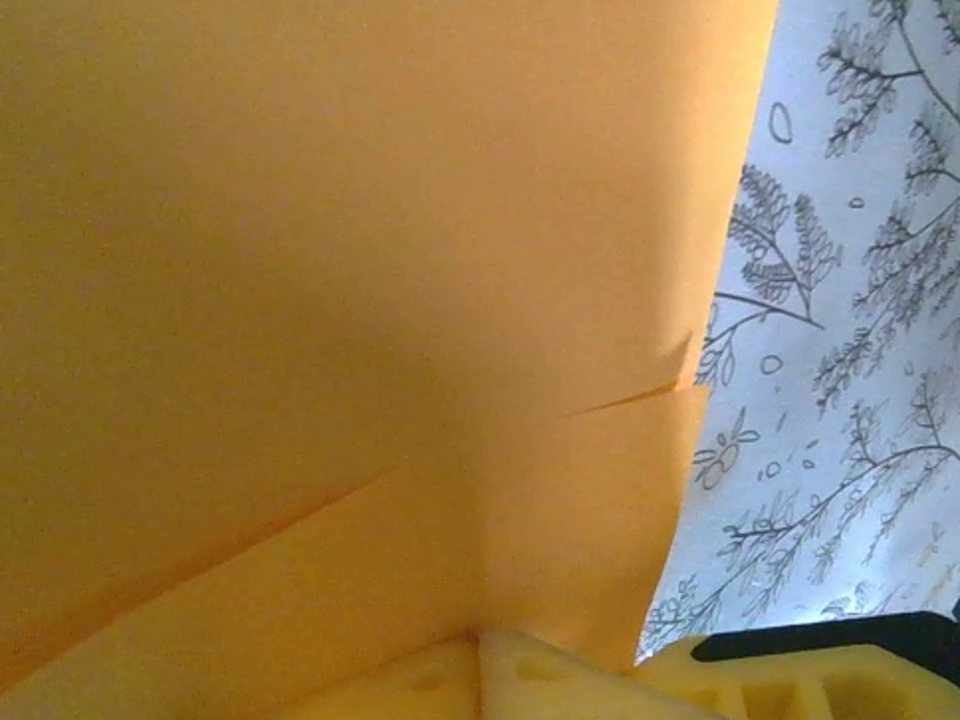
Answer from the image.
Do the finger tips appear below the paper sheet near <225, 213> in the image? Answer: Yes.
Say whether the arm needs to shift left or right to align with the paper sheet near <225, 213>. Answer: Easy: left.
